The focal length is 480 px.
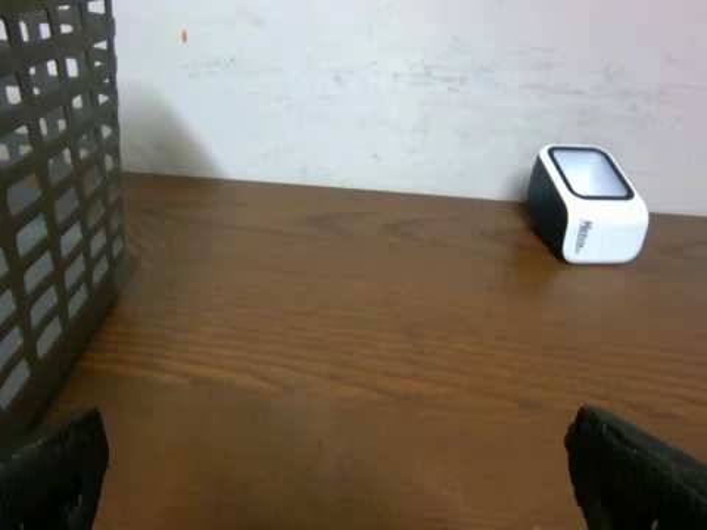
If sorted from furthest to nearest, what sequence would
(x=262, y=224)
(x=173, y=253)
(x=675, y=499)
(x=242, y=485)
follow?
(x=262, y=224) > (x=173, y=253) > (x=242, y=485) > (x=675, y=499)

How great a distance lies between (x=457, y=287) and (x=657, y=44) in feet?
1.19

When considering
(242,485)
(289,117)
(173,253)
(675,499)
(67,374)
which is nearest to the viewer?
(675,499)

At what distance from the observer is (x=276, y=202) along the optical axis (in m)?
0.58

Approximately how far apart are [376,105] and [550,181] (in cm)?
21.6

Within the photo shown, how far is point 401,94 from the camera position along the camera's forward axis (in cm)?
56.5

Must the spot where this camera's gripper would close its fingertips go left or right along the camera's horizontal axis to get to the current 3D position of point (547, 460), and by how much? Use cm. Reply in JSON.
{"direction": "right", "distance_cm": 12.3}

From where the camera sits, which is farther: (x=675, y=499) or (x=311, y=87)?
(x=311, y=87)

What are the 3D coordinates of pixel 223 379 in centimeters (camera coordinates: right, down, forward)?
(-9.1, 7.9, 32.9)

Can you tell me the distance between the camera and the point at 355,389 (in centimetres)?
33.2

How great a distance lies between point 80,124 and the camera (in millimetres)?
286

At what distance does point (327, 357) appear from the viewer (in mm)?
357

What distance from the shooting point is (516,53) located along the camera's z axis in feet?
1.77

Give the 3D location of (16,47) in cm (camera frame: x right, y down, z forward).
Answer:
(-15.9, -10.2, 21.6)

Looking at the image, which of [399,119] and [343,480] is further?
[399,119]

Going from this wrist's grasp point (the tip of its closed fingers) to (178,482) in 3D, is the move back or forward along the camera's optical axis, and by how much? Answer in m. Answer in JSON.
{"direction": "forward", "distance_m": 0.166}

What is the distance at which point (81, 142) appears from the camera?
0.973 feet

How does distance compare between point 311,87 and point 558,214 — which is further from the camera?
point 311,87

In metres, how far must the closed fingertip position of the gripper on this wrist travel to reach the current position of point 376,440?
0.22

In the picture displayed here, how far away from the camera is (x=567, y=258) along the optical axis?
497 millimetres

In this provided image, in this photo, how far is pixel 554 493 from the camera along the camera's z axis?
276 millimetres

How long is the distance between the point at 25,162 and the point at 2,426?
0.14m

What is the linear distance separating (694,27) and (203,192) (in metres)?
0.58

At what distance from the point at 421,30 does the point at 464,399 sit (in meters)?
0.40

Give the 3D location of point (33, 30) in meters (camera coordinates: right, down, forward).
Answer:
(-0.167, -0.123, 0.241)

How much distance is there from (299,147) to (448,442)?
1.367 feet

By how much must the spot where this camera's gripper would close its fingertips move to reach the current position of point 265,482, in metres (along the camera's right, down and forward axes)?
(-0.045, 0.089, 0.172)
